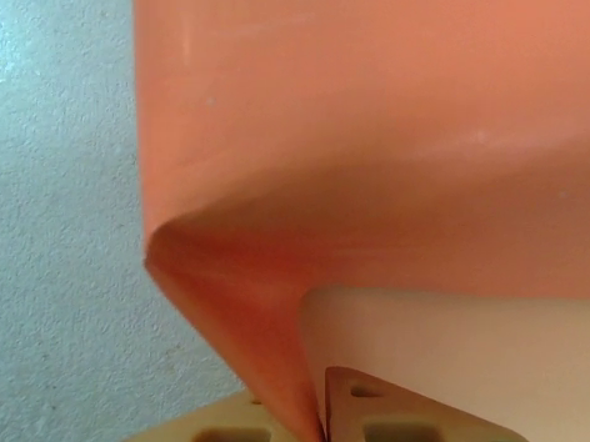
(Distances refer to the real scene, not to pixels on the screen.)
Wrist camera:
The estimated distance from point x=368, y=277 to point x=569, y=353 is 5 cm.
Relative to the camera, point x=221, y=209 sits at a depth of 12 cm.
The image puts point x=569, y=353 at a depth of 11 cm.
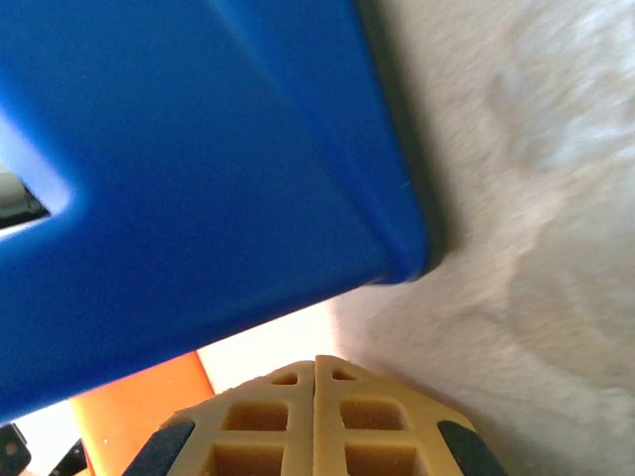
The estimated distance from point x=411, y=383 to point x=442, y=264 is 3 cm.
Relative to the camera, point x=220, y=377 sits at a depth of 22 cm.
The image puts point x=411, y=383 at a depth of 8 cm.
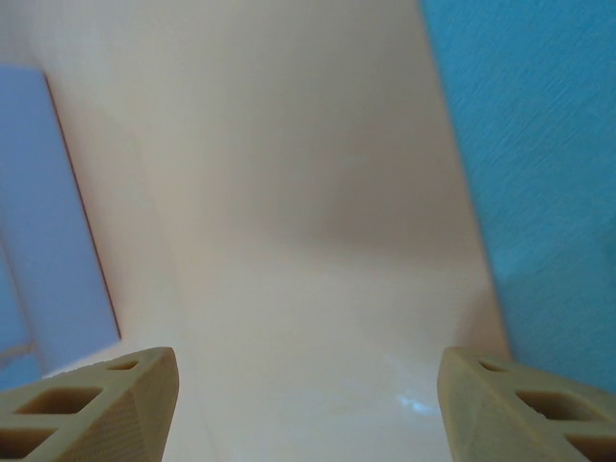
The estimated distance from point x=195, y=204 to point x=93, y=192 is 7 cm.
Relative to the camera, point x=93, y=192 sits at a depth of 19 cm.
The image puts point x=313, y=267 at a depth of 12 cm.
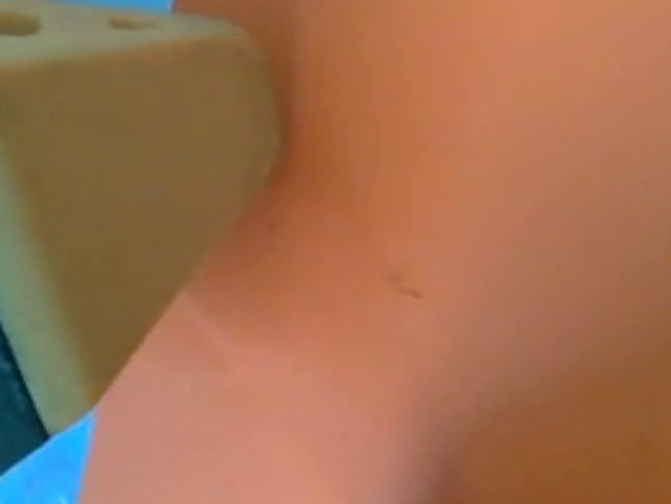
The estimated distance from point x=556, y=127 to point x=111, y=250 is 4 cm.
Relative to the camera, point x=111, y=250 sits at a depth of 9 cm.
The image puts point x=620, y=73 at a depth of 8 cm.
